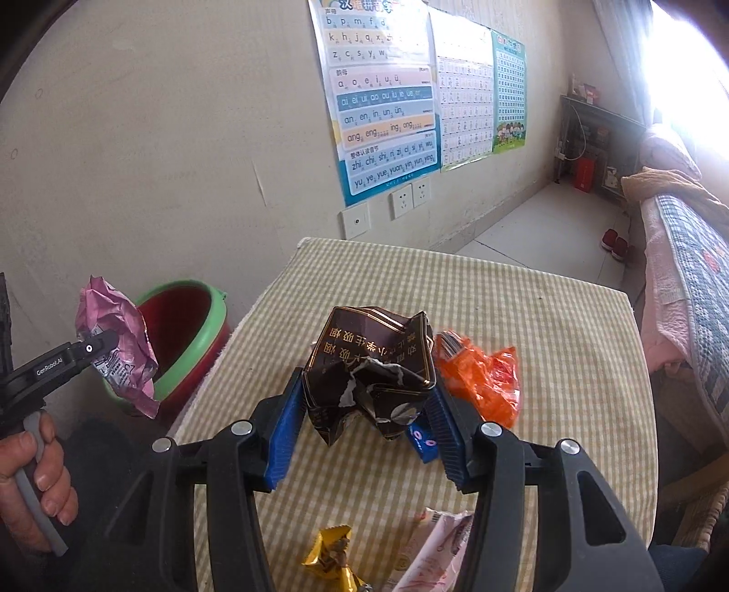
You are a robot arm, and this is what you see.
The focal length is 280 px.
How far back from the lens is the spot at (372,475), in centimeters? Round it.
21 cm
How far apart are the spot at (372,475) and the spot at (437,103) in real space, point to point, in centimeters? Round it.
91 cm
What's the camera depth reading for the spot at (331,497), in centimeters? Round it.
19 cm
quick q: the spot at (395,422) farther from cam than the spot at (406,506)? Return a boolean.
false
Check the photo: how much farther is the spot at (595,237) than the spot at (411,224), in centimeters? Round it.
26 cm
Less than 33 cm between the lens and the spot at (437,103)? Return a boolean.
false
